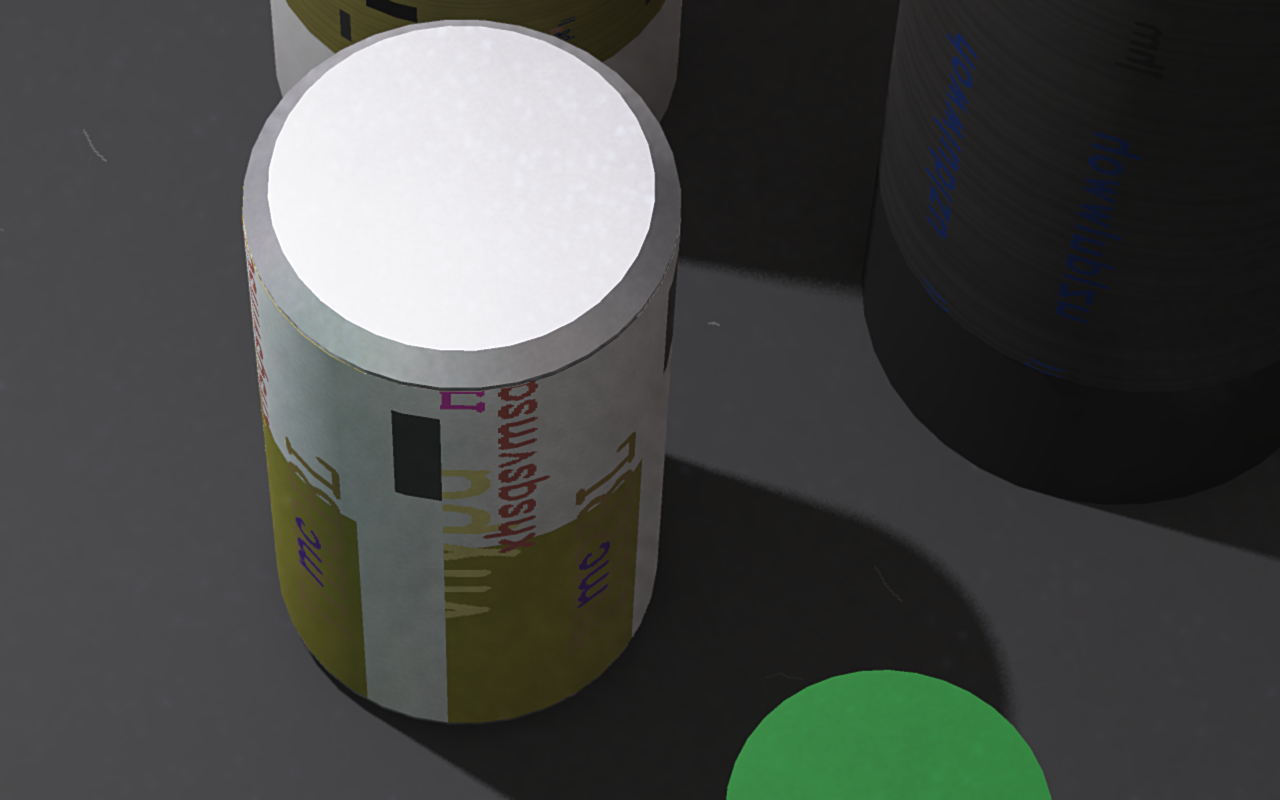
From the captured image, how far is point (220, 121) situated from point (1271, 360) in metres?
0.20

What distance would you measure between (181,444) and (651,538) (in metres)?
0.09

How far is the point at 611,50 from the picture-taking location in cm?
73.6

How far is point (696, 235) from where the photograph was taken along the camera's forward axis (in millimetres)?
767

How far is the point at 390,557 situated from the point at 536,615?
31 mm

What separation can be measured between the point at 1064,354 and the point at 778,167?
9.4 centimetres

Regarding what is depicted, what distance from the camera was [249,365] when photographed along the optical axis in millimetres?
750

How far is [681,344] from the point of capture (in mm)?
755

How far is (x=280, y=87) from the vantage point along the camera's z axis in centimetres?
77.9

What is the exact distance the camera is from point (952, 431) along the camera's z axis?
74.1 cm

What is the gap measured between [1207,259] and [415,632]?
0.466ft

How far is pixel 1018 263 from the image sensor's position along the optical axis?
685 millimetres

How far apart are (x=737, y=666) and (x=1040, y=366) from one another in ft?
0.24

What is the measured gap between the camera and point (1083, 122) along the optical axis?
0.64 meters

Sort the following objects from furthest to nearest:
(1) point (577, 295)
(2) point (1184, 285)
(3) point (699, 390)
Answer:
(3) point (699, 390), (2) point (1184, 285), (1) point (577, 295)

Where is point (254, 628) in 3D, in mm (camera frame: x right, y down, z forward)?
(-67, 40, 724)

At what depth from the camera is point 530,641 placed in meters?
0.69

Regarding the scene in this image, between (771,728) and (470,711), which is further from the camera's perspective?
(470,711)

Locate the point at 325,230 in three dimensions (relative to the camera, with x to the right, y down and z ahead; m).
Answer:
(-0.047, -0.025, 0.621)

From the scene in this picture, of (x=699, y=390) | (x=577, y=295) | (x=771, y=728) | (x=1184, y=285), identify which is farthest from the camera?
(x=699, y=390)

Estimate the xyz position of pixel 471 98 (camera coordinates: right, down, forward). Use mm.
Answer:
(-26, -46, 634)

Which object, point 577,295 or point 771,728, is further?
point 577,295

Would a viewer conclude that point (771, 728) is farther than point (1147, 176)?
No
